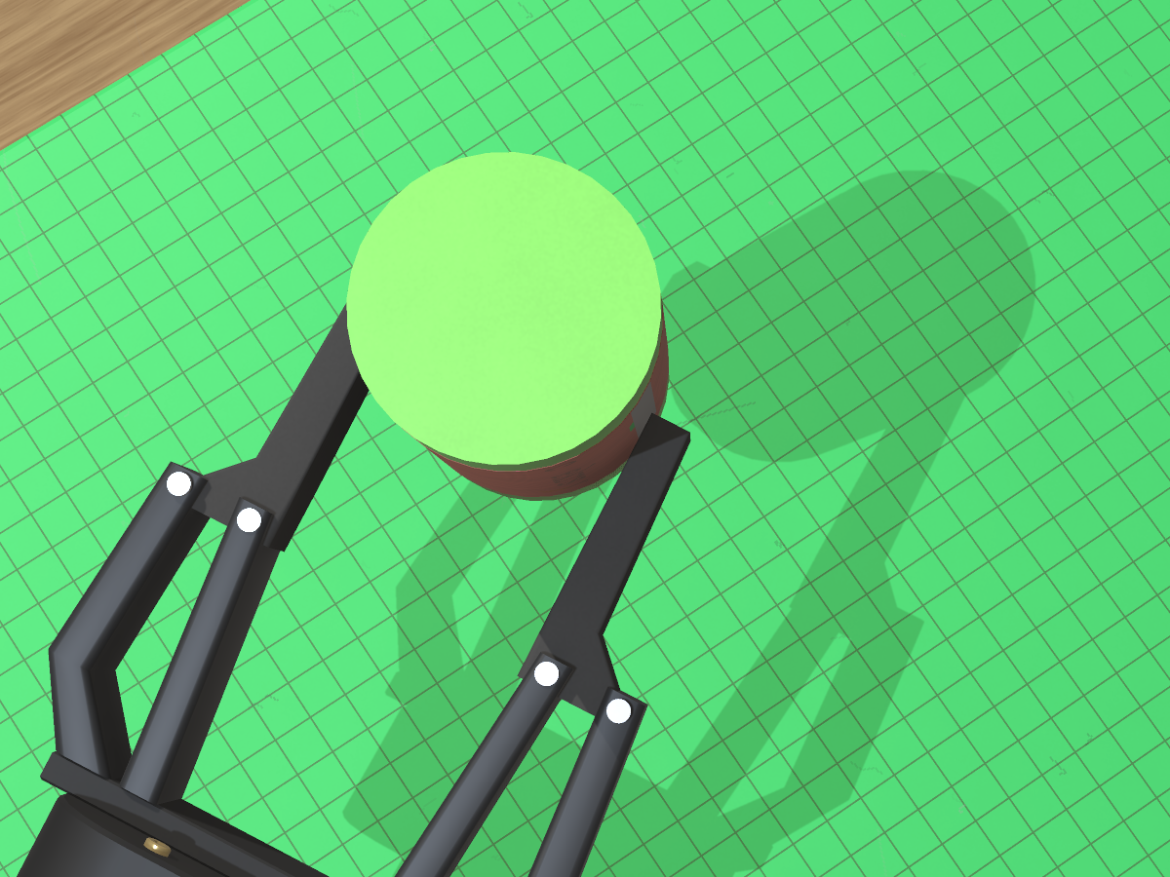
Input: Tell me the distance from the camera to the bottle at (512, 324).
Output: 44.7 cm.
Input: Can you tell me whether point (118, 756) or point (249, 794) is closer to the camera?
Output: Point (118, 756).
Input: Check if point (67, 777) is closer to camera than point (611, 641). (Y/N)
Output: Y.
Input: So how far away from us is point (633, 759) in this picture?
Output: 71.2 cm.
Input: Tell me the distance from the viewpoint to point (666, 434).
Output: 50.4 cm.
